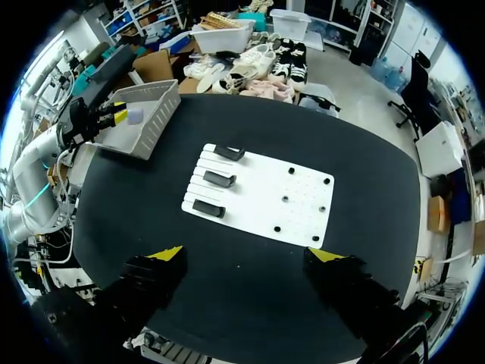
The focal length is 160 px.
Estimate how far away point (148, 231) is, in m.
0.32
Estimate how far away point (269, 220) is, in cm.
30.1
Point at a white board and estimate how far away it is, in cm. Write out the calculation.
Position in the image: (255, 202)
Edge pixels: (250, 232), (269, 158)
Size in the image = sqrt((269 - 250)^2 + (232 - 158)^2) = 76 px
Physical size ≈ 15.7 cm
Distance = focal length * physical size / size in the image = 160 * 15.7 / 76 = 33.1 cm
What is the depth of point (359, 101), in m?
1.29
